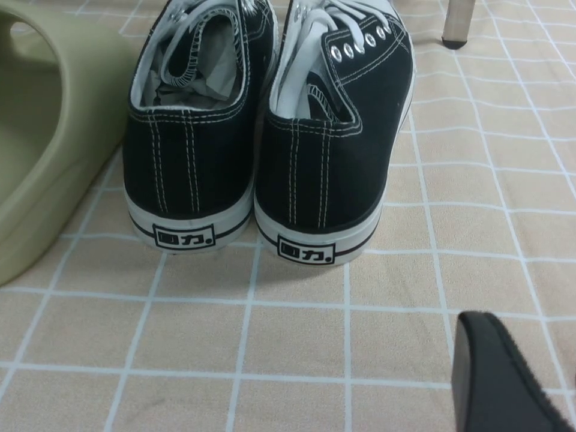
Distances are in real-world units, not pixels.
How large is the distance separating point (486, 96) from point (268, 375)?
0.256 m

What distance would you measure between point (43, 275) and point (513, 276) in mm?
221

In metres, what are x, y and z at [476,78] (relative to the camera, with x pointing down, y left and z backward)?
(-0.099, -0.136, -0.389)

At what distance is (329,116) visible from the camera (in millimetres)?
213

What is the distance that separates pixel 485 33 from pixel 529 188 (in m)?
0.194

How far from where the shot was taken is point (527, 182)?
0.305 meters

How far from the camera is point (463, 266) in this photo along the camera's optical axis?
26.0 centimetres

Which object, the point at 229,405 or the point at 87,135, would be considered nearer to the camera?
the point at 229,405

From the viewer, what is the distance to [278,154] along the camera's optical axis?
0.725 feet

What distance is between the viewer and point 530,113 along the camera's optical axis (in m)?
0.356

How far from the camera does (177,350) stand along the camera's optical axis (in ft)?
0.750

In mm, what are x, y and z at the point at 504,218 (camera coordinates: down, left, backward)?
(1, -115, -284)

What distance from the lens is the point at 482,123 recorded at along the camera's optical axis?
348 millimetres

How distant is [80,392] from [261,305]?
0.263ft

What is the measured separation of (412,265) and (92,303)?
0.489 ft

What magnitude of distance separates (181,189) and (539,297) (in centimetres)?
16.9

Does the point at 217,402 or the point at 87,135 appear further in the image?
the point at 87,135

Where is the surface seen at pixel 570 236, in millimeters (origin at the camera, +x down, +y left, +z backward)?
(10, -145, -275)

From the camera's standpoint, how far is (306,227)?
9.33 inches

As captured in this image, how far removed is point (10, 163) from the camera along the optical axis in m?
0.307
